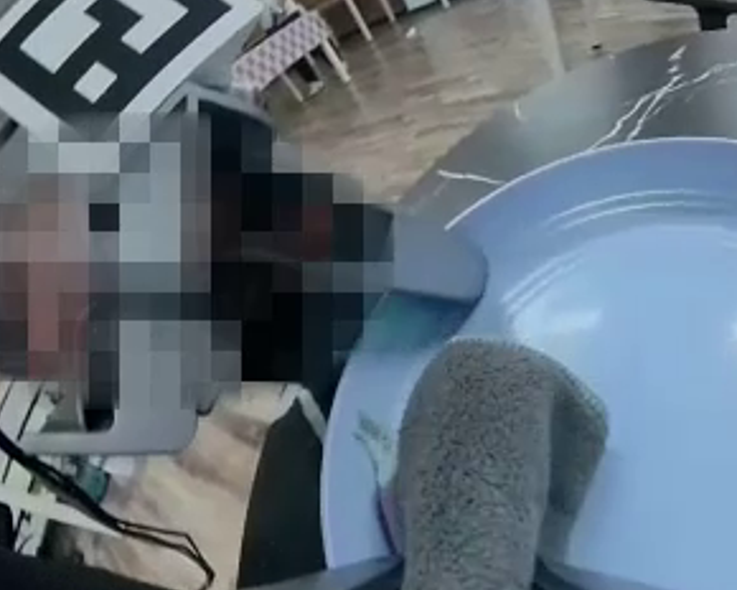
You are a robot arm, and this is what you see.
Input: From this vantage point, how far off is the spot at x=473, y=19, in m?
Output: roughly 3.485 m
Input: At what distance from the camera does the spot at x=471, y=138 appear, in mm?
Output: roughly 285 mm
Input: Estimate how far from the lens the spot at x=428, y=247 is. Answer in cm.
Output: roughly 14.2 cm
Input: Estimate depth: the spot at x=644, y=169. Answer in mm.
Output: roughly 147 mm
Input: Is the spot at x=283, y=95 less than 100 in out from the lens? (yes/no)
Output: no
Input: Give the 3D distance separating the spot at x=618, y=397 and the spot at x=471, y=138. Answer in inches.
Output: roughly 9.2 in
